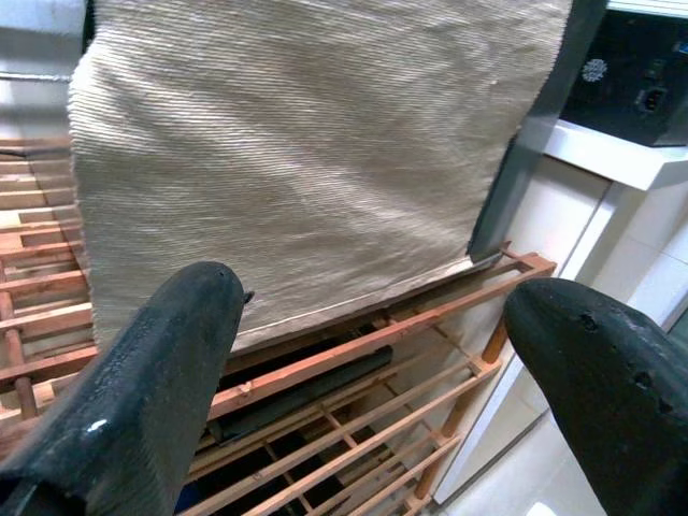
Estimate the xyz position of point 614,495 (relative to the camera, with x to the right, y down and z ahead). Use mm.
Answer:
(45, 40, 71)

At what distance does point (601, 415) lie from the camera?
72 mm

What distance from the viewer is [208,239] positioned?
0.22m

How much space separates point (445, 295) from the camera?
43.4 cm

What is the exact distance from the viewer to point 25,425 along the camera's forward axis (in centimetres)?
21.1

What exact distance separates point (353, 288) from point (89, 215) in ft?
0.58

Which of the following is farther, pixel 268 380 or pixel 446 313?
pixel 446 313

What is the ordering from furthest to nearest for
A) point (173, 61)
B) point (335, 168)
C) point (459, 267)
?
point (459, 267), point (335, 168), point (173, 61)

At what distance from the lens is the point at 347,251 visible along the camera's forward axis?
285 millimetres

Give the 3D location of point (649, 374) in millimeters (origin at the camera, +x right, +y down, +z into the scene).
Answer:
(44, 18, 62)

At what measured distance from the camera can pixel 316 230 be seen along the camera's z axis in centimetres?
25.7

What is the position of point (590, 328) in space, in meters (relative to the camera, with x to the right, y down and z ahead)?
(0.042, 0.013, 0.073)

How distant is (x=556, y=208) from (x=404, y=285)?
30.4cm

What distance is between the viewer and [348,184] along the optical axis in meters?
0.26

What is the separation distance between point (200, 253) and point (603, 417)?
18.7 cm

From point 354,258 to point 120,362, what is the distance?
0.24 m

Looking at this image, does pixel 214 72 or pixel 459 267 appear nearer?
pixel 214 72

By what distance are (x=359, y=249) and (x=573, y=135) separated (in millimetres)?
363

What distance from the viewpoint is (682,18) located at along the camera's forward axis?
1.577ft

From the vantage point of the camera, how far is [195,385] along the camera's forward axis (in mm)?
76

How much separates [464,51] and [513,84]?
73mm

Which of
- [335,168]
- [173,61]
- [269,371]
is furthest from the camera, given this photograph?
[269,371]

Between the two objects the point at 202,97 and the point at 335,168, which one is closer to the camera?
the point at 202,97
